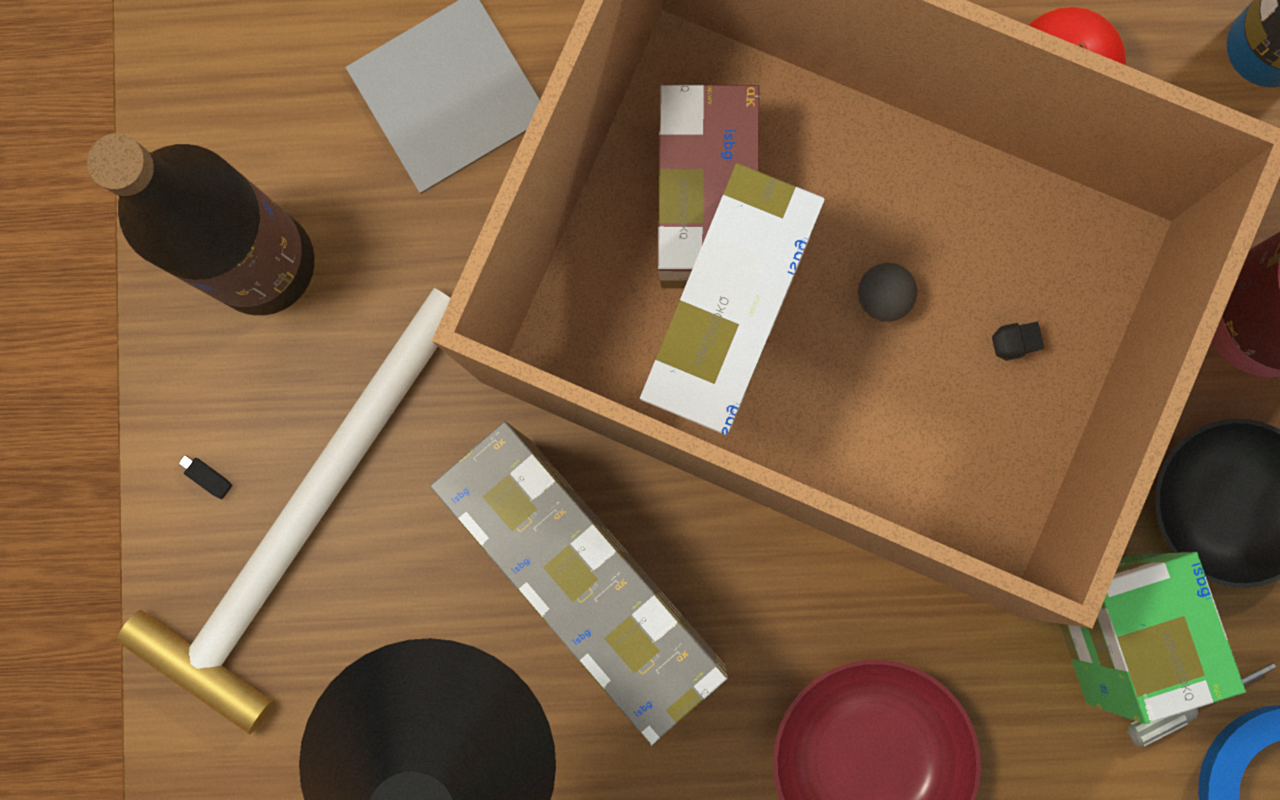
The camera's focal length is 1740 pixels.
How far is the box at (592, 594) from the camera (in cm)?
103.4
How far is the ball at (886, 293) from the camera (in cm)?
115.0
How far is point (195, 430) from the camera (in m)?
1.208
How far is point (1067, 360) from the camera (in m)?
1.186
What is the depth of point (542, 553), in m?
1.033
